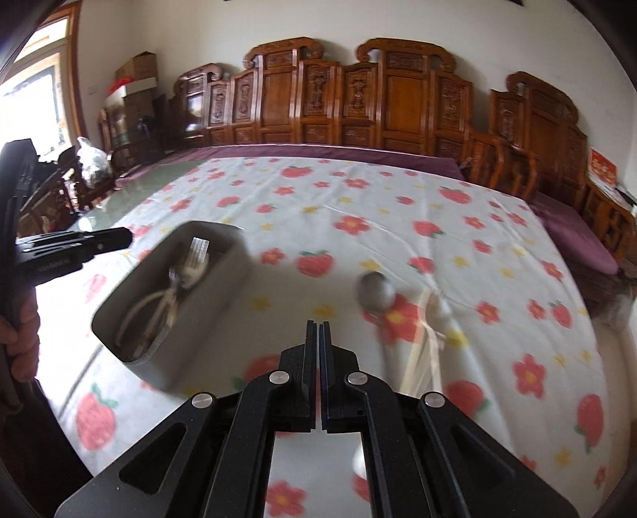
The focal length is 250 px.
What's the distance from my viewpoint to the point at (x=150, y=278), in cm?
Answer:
Around 27.0 cm
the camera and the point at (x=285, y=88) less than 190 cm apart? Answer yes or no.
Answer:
Yes
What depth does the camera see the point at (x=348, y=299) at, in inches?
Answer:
Around 10.6 in
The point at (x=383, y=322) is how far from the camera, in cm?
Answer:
Around 24.5 cm
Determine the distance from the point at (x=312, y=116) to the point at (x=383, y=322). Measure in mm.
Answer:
Around 1257 mm
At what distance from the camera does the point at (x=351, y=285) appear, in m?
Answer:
Around 0.284 m
